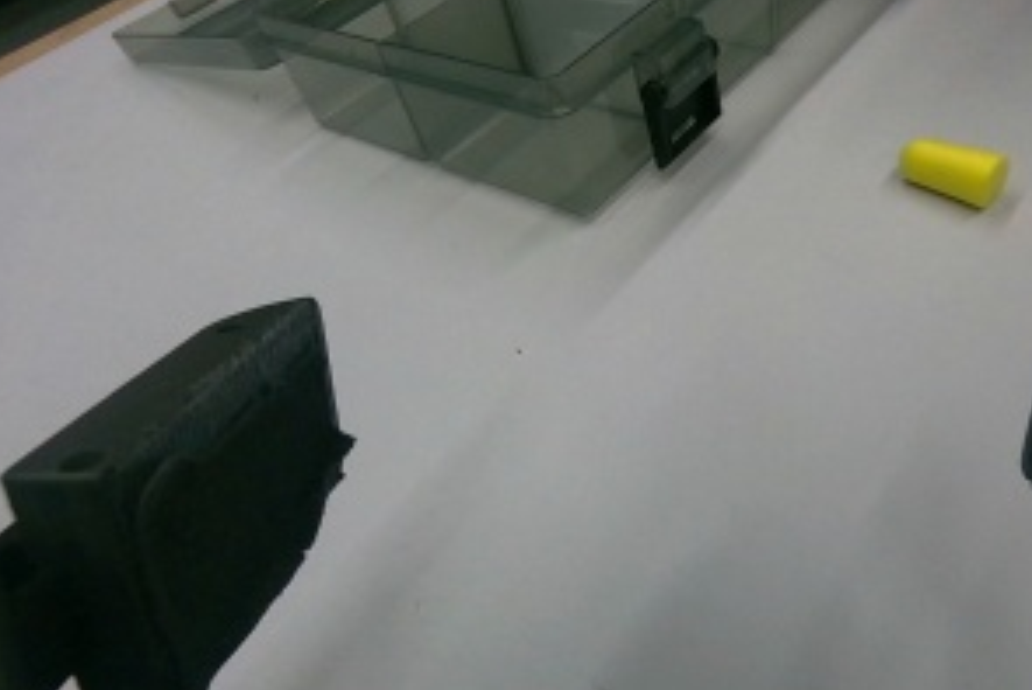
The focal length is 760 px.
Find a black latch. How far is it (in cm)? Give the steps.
Location: (676, 92)
Edge pixels: (674, 30), (684, 149)
Apparent size = √((684 − 674)² + (149 − 30)²) = 119 px
Physical size ≈ 3.0 cm
Distance from the camera = focal length × physical size ÷ apparent size = 760 × 3.0 ÷ 119 = 19.2 cm
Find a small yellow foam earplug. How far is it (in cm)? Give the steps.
Location: (956, 169)
Edge pixels: (903, 152), (1002, 185)
Apparent size = √((1002 − 903)² + (185 − 152)²) = 104 px
Physical size ≈ 2.4 cm
Distance from the camera = focal length × physical size ÷ apparent size = 760 × 2.4 ÷ 104 = 17.5 cm
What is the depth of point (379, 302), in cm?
19.7
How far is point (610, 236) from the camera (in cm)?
19.9
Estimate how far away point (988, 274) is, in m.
0.168
